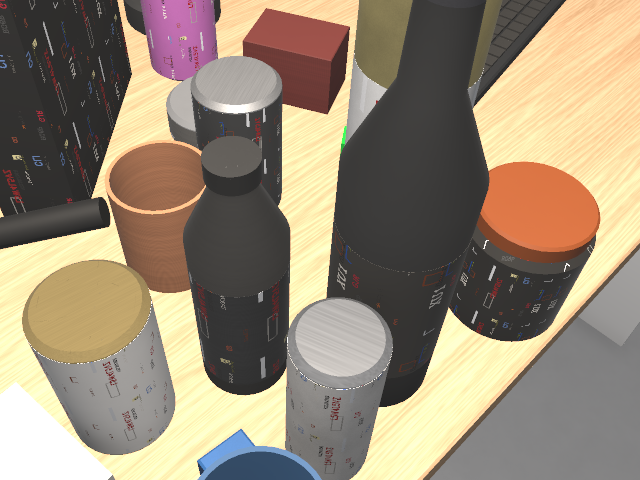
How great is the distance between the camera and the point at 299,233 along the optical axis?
1.816 feet

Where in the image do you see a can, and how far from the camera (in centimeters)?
[335, 384], 32.0 centimeters

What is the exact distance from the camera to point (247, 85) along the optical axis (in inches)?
18.91

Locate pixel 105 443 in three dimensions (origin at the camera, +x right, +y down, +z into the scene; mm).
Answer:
(-130, 124, 409)

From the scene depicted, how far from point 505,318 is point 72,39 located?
378 millimetres

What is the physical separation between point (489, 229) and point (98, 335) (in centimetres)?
24.3

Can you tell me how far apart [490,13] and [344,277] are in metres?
0.179

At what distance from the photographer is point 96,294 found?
0.358m

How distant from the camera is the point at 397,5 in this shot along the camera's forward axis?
1.272ft

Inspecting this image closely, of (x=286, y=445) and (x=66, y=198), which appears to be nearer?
(x=286, y=445)

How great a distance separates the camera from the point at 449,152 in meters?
0.301

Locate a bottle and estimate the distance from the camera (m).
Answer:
(239, 270), 0.354 m

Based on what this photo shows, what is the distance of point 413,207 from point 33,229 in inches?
11.18

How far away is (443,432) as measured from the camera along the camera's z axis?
0.447 metres

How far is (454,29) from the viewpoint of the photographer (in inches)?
10.33

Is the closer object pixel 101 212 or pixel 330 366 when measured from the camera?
pixel 330 366

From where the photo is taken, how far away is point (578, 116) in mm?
671

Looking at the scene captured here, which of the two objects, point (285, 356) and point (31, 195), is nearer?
point (285, 356)

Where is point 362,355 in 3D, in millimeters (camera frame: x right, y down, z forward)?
(21, 56, 328)
